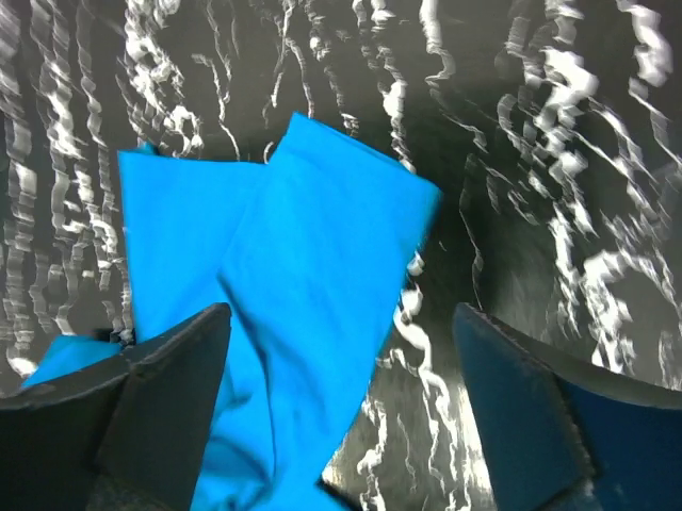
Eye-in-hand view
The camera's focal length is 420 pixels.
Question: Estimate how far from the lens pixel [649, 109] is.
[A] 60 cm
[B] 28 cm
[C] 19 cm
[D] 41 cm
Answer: B

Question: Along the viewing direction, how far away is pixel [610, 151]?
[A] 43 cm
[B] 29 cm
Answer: B

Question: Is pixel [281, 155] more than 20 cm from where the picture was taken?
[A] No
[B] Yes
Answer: B

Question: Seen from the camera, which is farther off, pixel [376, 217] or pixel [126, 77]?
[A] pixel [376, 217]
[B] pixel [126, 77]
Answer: B

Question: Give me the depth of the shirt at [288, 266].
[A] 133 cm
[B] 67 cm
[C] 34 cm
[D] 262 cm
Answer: C

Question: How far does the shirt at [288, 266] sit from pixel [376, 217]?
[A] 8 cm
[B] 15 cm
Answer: A

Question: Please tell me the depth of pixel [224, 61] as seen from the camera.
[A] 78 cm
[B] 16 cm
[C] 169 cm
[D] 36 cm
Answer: D

